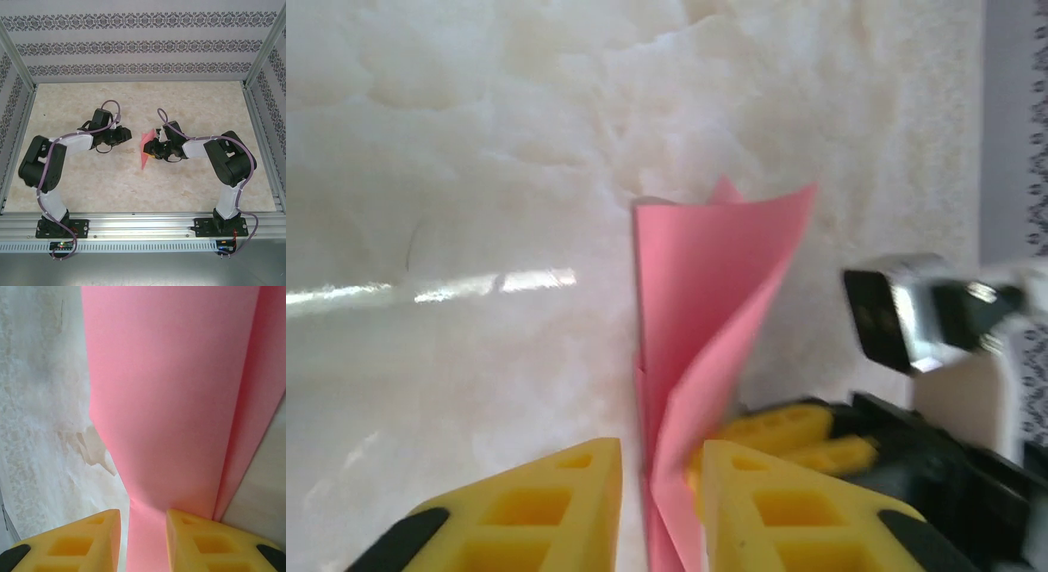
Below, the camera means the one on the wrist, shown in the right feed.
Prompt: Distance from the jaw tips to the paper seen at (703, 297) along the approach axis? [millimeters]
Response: 102 mm

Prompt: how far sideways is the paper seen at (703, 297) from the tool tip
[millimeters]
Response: right 16 mm

